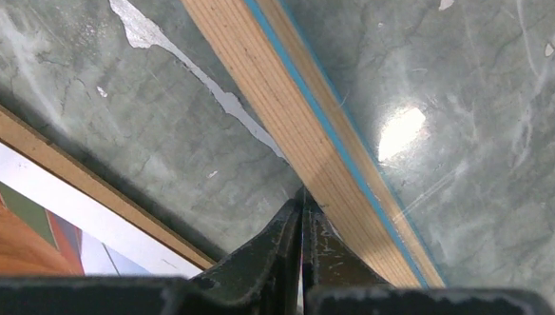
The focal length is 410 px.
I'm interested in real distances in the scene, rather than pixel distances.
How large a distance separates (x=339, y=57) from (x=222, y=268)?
73 millimetres

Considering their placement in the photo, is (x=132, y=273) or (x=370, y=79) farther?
(x=132, y=273)

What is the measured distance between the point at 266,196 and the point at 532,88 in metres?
0.096

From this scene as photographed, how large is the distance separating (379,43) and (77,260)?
138mm

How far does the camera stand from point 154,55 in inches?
5.18

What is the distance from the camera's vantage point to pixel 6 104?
0.478ft

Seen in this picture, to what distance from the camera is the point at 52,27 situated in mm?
132

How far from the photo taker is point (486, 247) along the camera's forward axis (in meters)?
0.150

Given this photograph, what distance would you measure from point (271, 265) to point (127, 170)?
0.086 meters

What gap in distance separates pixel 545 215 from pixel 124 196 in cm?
15.3

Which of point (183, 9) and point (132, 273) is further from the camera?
point (132, 273)

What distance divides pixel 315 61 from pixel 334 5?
0.017 metres

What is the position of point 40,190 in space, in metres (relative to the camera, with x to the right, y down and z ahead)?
(-0.082, 0.012, 0.151)

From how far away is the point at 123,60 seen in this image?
0.134 meters

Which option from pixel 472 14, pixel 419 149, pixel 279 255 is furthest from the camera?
pixel 419 149

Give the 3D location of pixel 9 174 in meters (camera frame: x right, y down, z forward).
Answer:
(-0.091, 0.006, 0.149)

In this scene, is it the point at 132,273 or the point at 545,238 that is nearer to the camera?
the point at 545,238

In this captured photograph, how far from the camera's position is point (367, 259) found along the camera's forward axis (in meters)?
0.133

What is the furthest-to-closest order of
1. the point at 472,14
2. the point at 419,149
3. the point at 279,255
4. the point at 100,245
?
1. the point at 100,245
2. the point at 419,149
3. the point at 472,14
4. the point at 279,255

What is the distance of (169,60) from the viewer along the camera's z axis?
13.2cm

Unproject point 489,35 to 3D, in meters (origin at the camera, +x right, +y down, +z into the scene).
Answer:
(0.063, -0.036, 0.115)

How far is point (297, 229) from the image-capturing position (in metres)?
0.117

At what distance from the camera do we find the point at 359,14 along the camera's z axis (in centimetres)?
11.8
